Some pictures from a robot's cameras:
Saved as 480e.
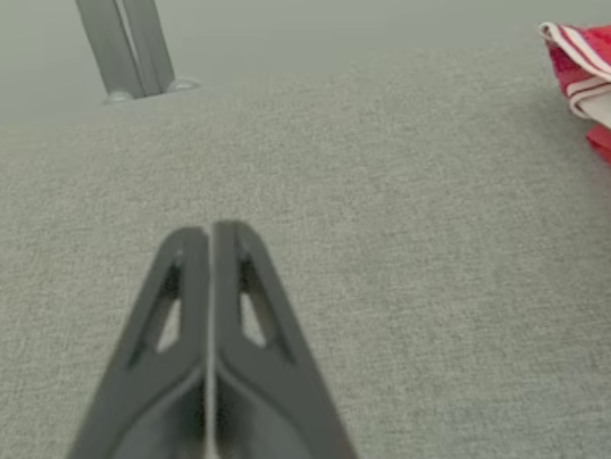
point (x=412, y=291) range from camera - 11.9 in
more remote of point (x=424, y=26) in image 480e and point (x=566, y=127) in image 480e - Point (x=424, y=26) in image 480e
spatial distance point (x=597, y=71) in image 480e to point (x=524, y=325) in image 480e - 4.3 in
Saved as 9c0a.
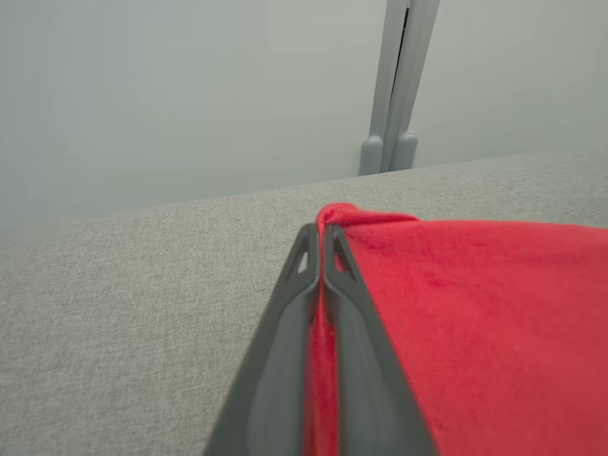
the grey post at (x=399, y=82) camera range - 18.9 in
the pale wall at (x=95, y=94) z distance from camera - 16.3 in
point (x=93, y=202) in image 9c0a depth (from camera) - 21.0 in
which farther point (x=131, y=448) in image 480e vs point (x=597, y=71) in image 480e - Point (x=597, y=71) in image 480e
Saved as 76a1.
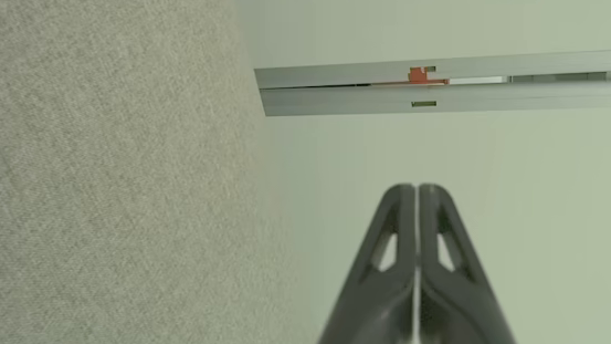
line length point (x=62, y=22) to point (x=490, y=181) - 26.8 in
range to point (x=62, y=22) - 8.8 in
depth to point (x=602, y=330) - 36.0 in
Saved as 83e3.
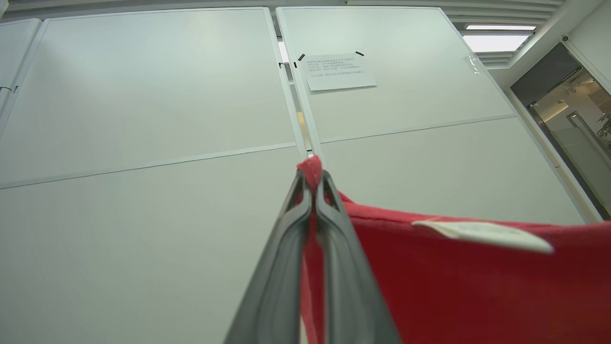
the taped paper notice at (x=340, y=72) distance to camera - 36.2 in
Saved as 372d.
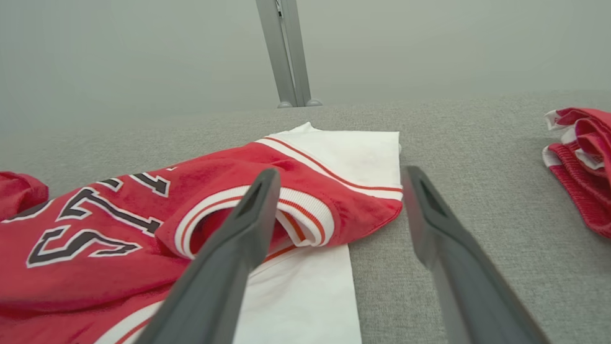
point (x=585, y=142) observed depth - 7.6 in
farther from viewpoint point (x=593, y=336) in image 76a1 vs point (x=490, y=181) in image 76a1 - Point (x=593, y=336) in image 76a1
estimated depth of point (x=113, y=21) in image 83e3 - 33.2 in
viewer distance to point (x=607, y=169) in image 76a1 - 29.2 in
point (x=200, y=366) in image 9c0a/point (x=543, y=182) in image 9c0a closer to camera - Point (x=200, y=366) in image 9c0a
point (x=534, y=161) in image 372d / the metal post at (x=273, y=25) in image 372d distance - 21.1 in
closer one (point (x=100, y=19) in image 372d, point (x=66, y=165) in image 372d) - Point (x=66, y=165) in image 372d
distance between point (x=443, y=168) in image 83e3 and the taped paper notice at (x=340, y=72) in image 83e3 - 21.5 in
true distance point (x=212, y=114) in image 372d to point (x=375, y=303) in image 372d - 13.1 in
